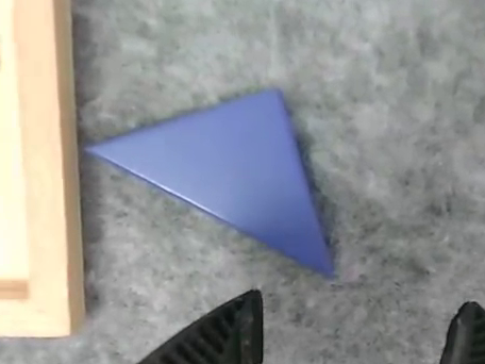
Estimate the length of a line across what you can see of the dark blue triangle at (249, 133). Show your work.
Actual size ≈ 3.4 cm
Opposite edges: (208, 213), (273, 89)
Apparent size = √((273 − 208)² + (213 − 89)²) = 140 px
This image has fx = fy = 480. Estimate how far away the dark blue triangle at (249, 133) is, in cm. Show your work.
Depth = focal length × actual size ÷ apparent size = 480 × 3.4 ÷ 140 = 11.7 cm
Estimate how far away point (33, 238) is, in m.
0.117
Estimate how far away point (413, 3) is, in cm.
12.0
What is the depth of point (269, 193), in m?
0.119
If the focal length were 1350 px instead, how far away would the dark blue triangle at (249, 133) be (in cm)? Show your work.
Depth = focal length × actual size ÷ apparent size = 1350 × 3.4 ÷ 140 = 32.8 cm
